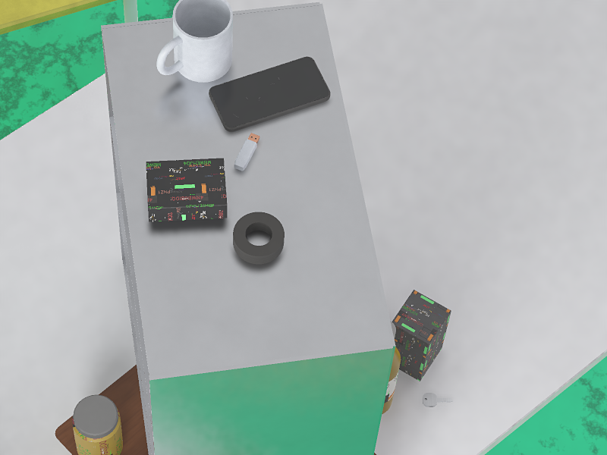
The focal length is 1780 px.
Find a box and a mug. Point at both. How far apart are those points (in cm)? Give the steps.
Box: at (419, 333), depth ≈ 261.6 cm
Mug: at (199, 51), depth ≈ 217.7 cm
Offset across the image ≈ 47.7 cm
Depth offset = 261.6 − 217.7 = 43.9 cm
Straight-line distance = √(offset across the image² + depth offset²) = √(47.7² + 43.9²) = 64.8 cm
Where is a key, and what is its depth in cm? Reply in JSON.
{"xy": [433, 400], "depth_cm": 269.9}
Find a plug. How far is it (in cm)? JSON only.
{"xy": [246, 152], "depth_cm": 217.4}
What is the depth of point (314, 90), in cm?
222.6
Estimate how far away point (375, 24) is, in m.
3.05
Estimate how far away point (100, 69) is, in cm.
403.8
